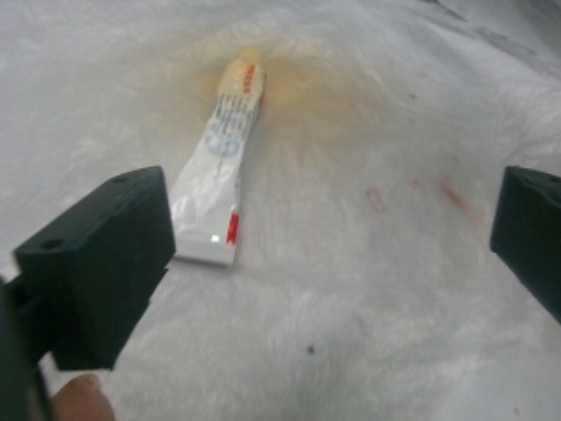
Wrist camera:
Give the depth of the spot at pixel x=418, y=141 relative to the camera. Roughly is fine.
0.21 m
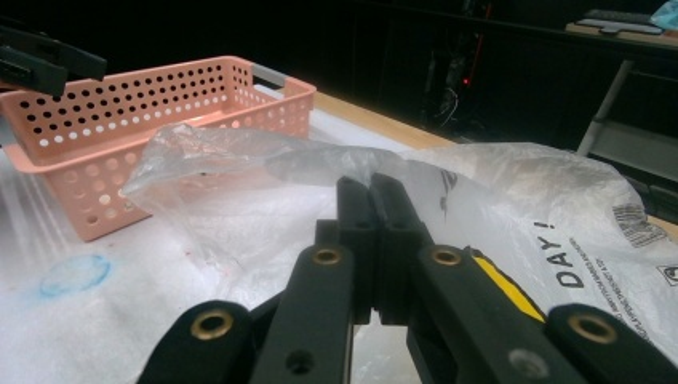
Give the depth of the spot at pixel x=406, y=255 relative to the camera. Roughly is fine.
0.08 m
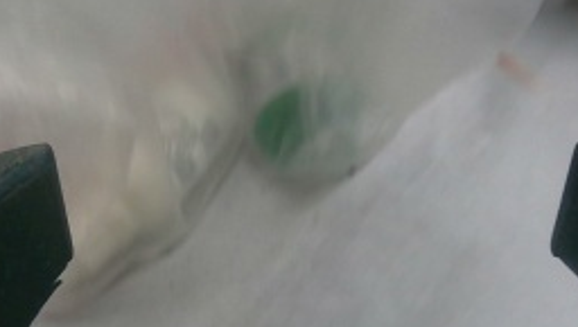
Give the depth of the spot at pixel x=249, y=213 relative to the camera. Roughly is fine.
0.17 m
